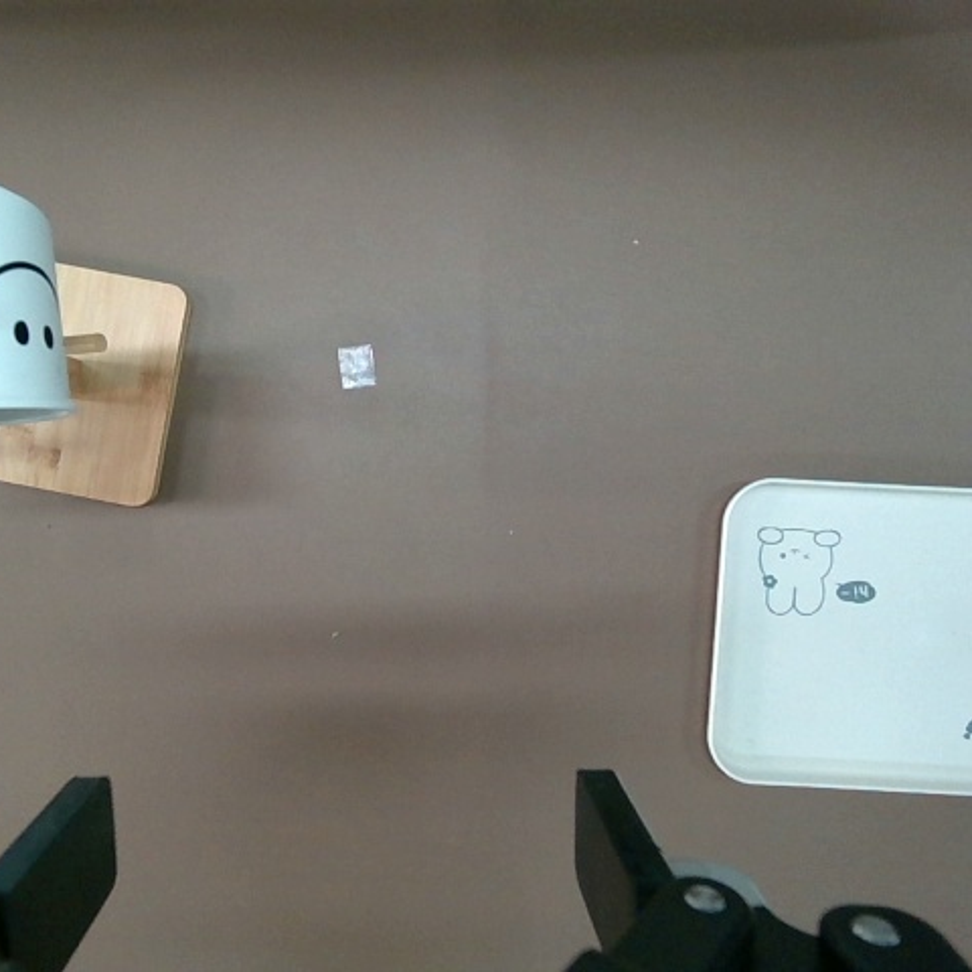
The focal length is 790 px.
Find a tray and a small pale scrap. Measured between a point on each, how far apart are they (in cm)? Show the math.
Tray: pixel (875, 642), depth ≈ 55.8 cm
Small pale scrap: pixel (355, 359), depth ≈ 55.9 cm
Gap across the image ≈ 42.4 cm
Depth gap = 55.9 − 55.8 = 0.1 cm
Distance = √(gap across the image² + depth gap²) = √(42.4² + 0.1²) = 42.4 cm
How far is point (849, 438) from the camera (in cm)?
55.4
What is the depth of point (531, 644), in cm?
56.5
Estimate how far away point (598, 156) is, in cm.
54.9
